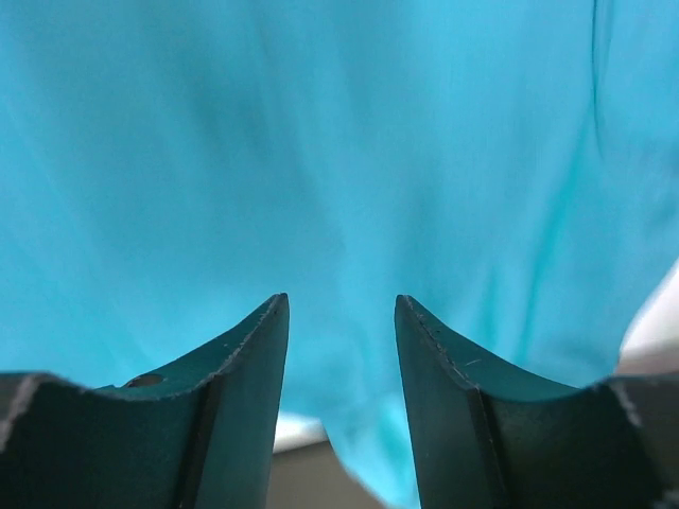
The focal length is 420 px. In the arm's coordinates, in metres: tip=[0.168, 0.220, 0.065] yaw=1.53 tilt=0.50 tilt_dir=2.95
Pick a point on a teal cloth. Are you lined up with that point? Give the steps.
Teal cloth: at (208, 156)
Where the gripper would land: (333, 249)
Gap right in the picture ≈ -0.052 m
Gap up in the picture ≈ 0.045 m
Picture right, in the arm's axes = (cos(yaw), sin(yaw)) = (cos(1.53), sin(1.53)) = (0.041, 0.999)
Picture up, in the arm's axes = (-sin(yaw), cos(yaw)) = (-0.999, 0.041)
Move = gap right × picture right + gap up × picture up = -0.052 × (0.041, 0.999) + 0.045 × (-0.999, 0.041) = (-0.047, -0.050) m
Target = tip + move = (0.168, 0.220) + (-0.047, -0.050) = (0.121, 0.170) m
Length of the move = √((-0.047)² + (-0.050)²) = 0.069 m
Lined up (within 0.02 m)? 0.069 ≥ 0.02, so no
